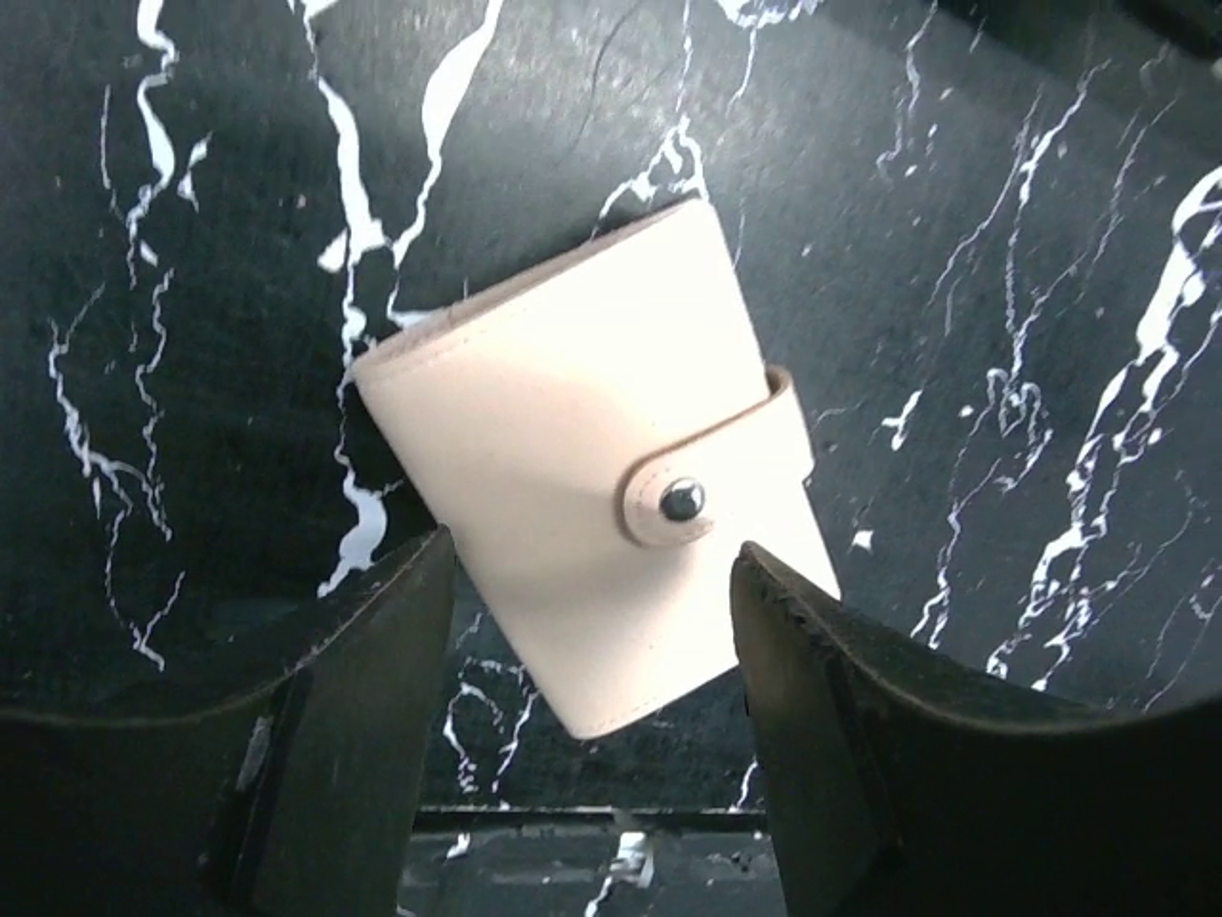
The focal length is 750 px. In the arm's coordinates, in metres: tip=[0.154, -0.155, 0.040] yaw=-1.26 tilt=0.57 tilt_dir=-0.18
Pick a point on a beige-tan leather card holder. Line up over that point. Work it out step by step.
Beige-tan leather card holder: pixel (600, 434)
Going straight down, the gripper lands at: (580, 544)
Offset right in the picture ≈ 0.004 m
Offset up in the picture ≈ 0.024 m
Picture right, in the arm's axes = (cos(yaw), sin(yaw)) = (cos(-1.26), sin(-1.26)) = (0.306, -0.952)
Picture up, in the arm's axes = (-sin(yaw), cos(yaw)) = (0.952, 0.306)
Move = offset right * picture right + offset up * picture up = 0.004 * (0.306, -0.952) + 0.024 * (0.952, 0.306) = (0.024, 0.004) m
Goal = tip + move = (0.154, -0.155) + (0.024, 0.004) = (0.178, -0.151) m
Length of the move = sqrt(0.024^2 + 0.004^2) = 0.024 m
Lined up to begin with (within 0.02 m)? 0.024 >= 0.02, so no
